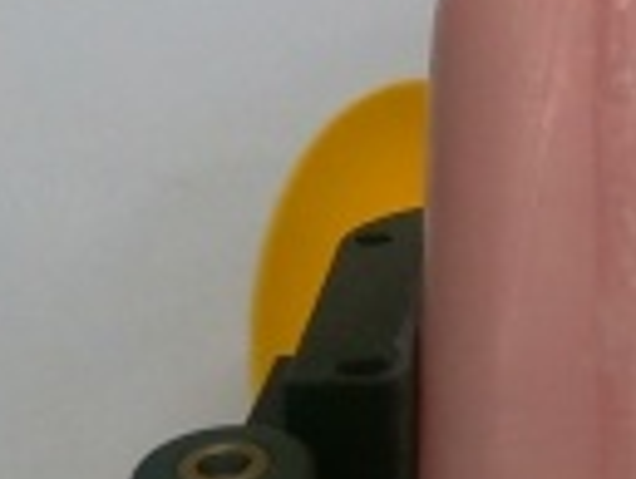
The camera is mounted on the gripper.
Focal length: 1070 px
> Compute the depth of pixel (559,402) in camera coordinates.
2.9 in.
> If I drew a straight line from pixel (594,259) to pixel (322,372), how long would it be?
0.9 in.
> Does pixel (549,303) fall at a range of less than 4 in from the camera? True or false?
True.
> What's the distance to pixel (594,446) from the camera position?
2.8 in.
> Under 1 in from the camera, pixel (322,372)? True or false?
False.
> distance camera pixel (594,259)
2.9 in.
